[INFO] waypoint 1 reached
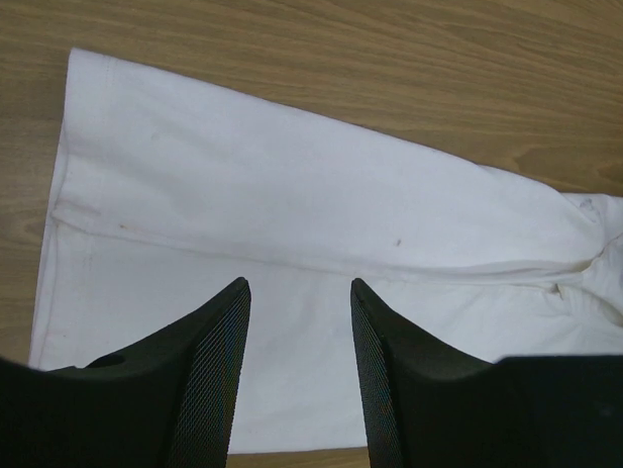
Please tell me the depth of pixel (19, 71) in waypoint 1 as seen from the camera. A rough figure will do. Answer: The scene depth at pixel (19, 71) in waypoint 1 is 22 cm.
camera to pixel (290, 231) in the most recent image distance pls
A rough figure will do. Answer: The camera sees pixel (290, 231) in the most recent image at a depth of 27 cm.
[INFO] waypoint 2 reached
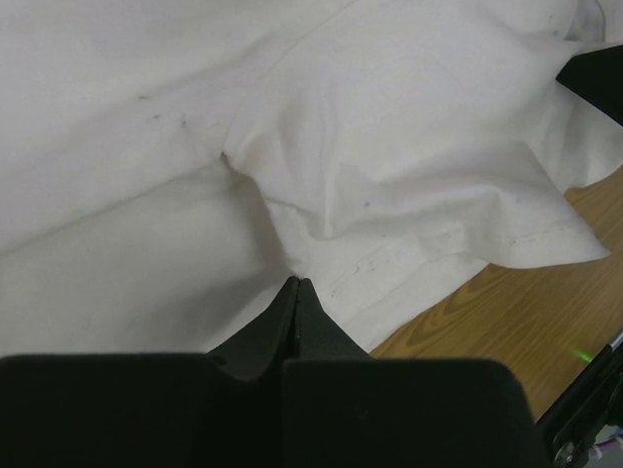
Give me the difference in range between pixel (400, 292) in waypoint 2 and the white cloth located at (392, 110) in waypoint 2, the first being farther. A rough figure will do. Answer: The difference in camera distance, pixel (400, 292) in waypoint 2 minus the white cloth located at (392, 110) in waypoint 2, is 4 cm.
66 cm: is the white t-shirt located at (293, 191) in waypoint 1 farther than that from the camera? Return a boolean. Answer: False
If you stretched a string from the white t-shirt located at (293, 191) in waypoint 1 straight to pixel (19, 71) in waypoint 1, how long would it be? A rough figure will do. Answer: The estimated distance from pixel (19, 71) in waypoint 1 to the white t-shirt located at (293, 191) in waypoint 1 is 17 cm.
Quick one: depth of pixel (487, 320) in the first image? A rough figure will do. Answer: The distance between the lens and pixel (487, 320) in the first image is 34 cm.
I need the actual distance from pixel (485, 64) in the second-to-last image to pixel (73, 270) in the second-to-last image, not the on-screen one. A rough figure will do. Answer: From pixel (485, 64) in the second-to-last image to pixel (73, 270) in the second-to-last image it is 34 cm.
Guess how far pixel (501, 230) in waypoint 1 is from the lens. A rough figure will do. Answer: The camera is separated from pixel (501, 230) in waypoint 1 by 33 cm.
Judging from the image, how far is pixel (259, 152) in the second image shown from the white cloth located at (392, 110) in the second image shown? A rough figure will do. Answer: A string stretched from pixel (259, 152) in the second image shown to the white cloth located at (392, 110) in the second image shown would measure 6 cm.
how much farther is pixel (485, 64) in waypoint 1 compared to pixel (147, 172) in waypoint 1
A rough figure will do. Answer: Relative to the camera, pixel (485, 64) in waypoint 1 is deeper than pixel (147, 172) in waypoint 1 by 8 cm.
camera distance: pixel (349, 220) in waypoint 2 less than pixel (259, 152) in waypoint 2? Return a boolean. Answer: False
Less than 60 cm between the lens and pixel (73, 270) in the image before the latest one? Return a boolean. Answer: True
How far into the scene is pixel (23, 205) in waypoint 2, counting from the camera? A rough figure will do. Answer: The camera sees pixel (23, 205) in waypoint 2 at a depth of 11 cm.
